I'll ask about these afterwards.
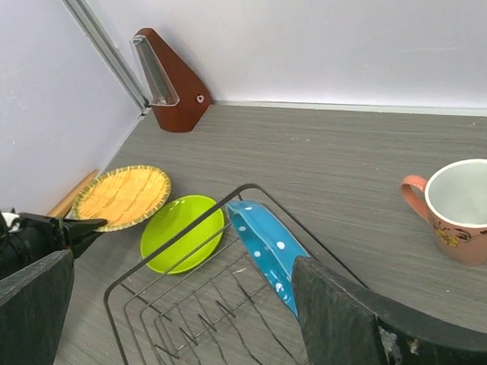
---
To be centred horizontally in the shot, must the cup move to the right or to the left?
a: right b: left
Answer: b
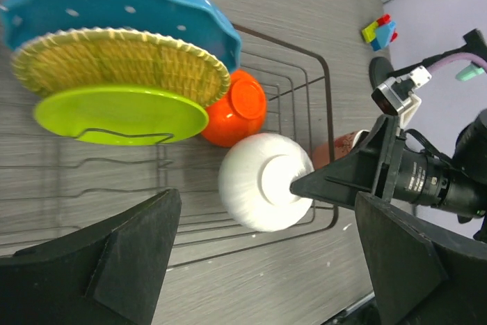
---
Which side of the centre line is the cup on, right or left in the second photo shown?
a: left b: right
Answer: b
